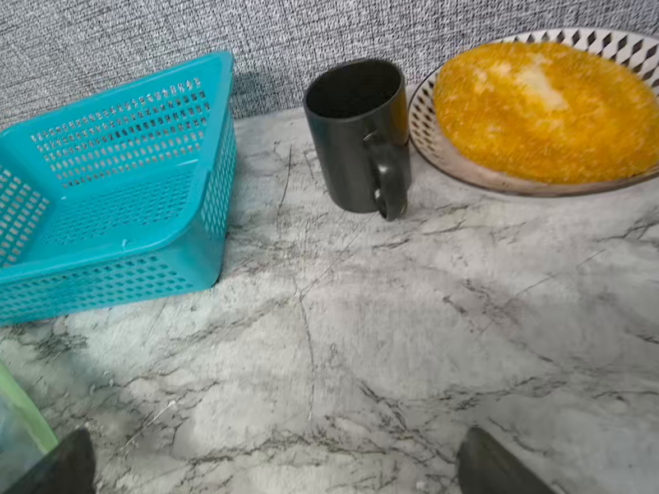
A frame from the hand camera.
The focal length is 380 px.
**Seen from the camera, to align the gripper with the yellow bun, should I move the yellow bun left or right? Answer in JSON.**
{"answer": "left"}

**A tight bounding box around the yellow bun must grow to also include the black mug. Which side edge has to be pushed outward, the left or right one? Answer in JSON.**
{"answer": "left"}

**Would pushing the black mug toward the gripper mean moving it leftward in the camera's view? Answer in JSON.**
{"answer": "yes"}

